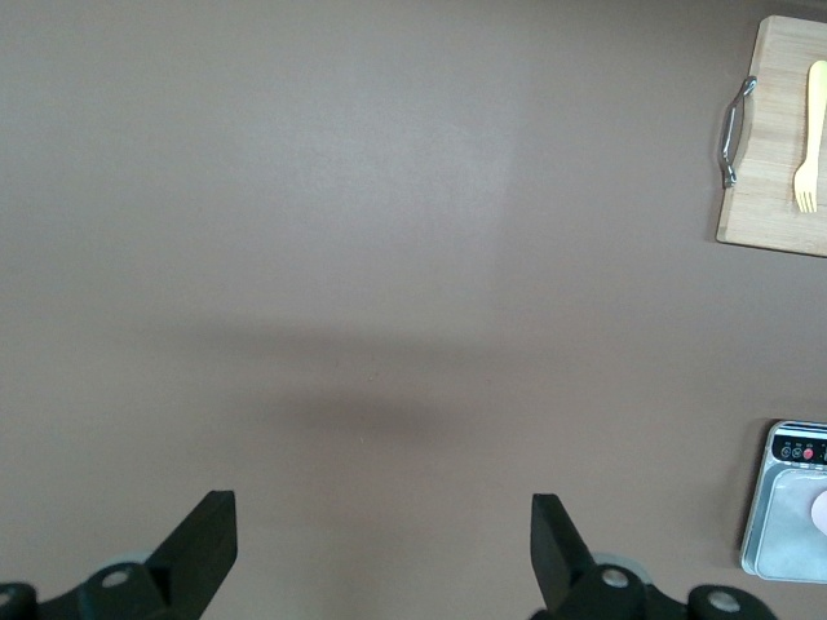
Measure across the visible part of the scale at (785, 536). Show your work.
Actual span ≈ 19.7 cm
Edge pixels: (784, 421), (784, 580)
Span in pixels = 580 - 421 = 159 px
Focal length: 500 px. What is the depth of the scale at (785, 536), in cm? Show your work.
Depth = focal length · actual span / span in pixels = 500 · 19.7 / 159 = 61.9 cm
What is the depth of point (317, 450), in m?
0.570
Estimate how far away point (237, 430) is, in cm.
55.8
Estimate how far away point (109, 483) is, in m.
0.556
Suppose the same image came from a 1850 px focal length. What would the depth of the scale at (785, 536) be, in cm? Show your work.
Depth = focal length · actual span / span in pixels = 1850 · 19.7 / 159 = 229.2 cm
